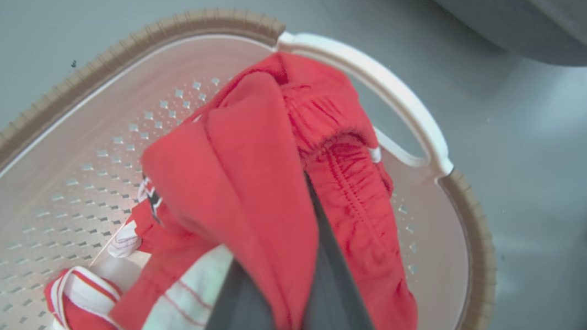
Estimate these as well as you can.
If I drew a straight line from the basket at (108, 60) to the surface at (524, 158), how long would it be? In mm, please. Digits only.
432
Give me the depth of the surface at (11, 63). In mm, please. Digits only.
294
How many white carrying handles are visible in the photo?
One handle.
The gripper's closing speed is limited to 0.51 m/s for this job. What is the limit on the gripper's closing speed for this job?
The gripper's closing speed is limited to 0.51 m/s.
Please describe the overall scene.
A pale laundry basket with perforated sides and a tan rim rests on a grey surface. Red clothing with some white areas is piled inside it, and dark gripper fingers reach in from the bottom edge of the view. Part of a grey object is visible in the upper right corner.
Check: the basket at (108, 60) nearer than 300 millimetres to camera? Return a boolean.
true
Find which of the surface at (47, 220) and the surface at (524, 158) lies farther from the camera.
surface at (524, 158)
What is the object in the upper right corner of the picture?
It is a smooth grey object with a rounded edge, only partly in view.
